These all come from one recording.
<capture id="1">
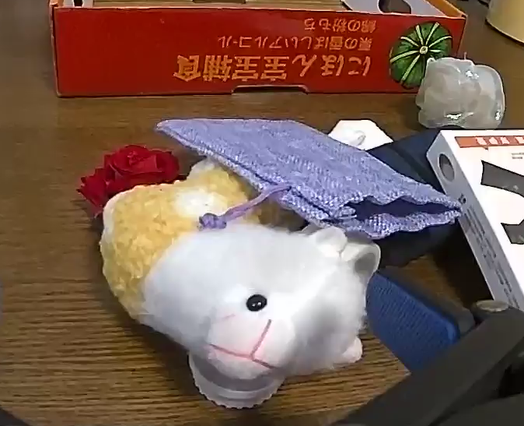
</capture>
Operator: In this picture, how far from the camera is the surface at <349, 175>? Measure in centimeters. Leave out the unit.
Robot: 24.7
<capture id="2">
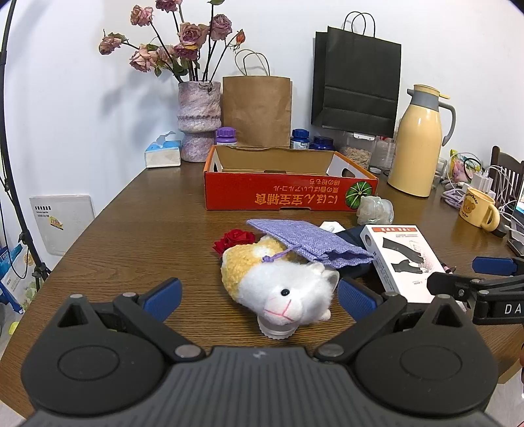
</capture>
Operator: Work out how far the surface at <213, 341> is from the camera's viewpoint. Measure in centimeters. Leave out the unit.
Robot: 20.0
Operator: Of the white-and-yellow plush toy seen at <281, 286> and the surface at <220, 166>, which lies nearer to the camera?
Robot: white-and-yellow plush toy seen at <281, 286>
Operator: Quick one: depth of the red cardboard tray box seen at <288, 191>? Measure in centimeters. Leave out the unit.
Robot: 41.7
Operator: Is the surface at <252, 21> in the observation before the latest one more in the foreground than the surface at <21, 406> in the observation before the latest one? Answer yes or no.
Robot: No.
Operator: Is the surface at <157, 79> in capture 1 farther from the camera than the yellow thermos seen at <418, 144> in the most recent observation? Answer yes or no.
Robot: No.
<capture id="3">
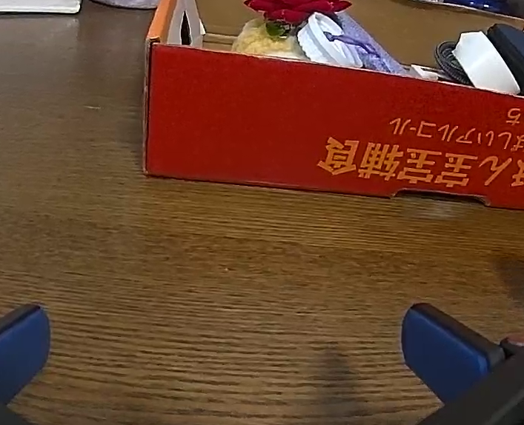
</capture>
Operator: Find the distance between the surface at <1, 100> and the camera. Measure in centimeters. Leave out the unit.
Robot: 31.7
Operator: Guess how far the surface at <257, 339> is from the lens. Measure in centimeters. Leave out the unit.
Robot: 19.6
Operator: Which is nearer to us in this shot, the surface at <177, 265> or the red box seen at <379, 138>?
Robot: surface at <177, 265>
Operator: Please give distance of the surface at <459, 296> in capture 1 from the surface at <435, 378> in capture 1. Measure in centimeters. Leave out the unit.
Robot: 22.5
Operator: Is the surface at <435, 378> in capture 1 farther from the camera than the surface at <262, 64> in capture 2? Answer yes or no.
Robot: No.
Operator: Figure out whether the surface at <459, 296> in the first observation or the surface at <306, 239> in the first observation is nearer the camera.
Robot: surface at <306, 239> in the first observation
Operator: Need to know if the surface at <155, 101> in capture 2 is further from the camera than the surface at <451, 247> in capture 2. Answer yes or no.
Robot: Yes.
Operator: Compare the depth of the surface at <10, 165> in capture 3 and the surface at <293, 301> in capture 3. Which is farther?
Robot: surface at <10, 165> in capture 3
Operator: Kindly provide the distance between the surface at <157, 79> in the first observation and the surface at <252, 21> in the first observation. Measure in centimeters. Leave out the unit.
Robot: 8.1
